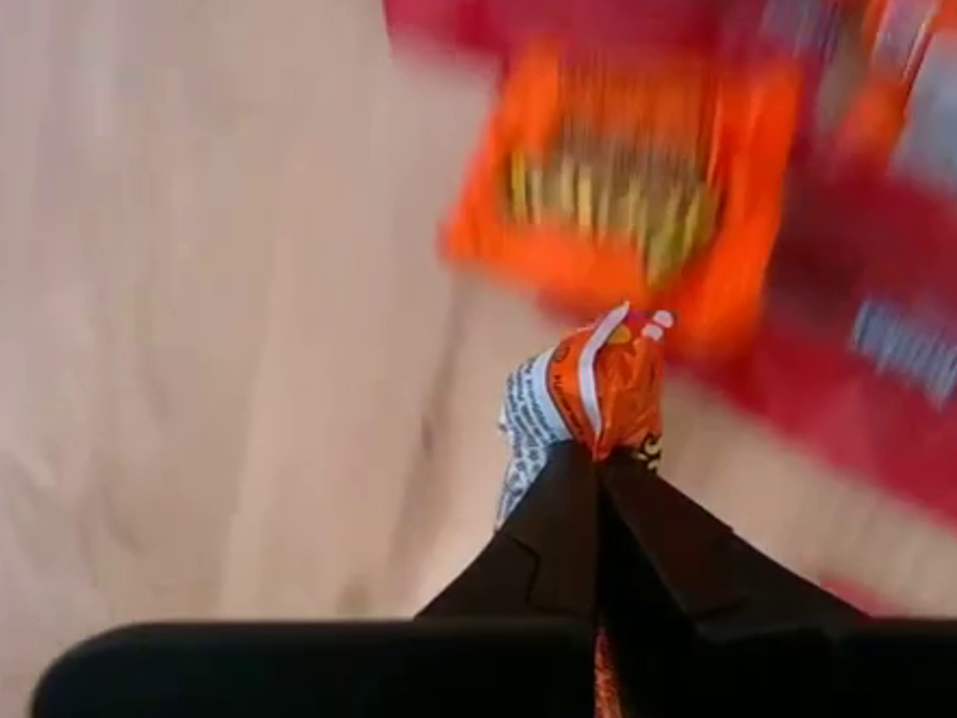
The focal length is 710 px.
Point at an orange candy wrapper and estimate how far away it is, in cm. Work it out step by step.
Position in the image: (619, 211)
Edges: (481, 150), (777, 219)
Size in pixels = √((777 − 481)² + (219 − 150)²) = 304 px
True size ≈ 6.1 cm
Distance from the camera = focal length × true size ÷ size in pixels = 710 × 6.1 ÷ 304 = 14.2 cm
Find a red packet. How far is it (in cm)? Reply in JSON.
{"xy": [942, 332], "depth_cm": 14.6}
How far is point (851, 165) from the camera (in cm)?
14.2
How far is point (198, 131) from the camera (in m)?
0.174
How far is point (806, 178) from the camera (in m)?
0.143
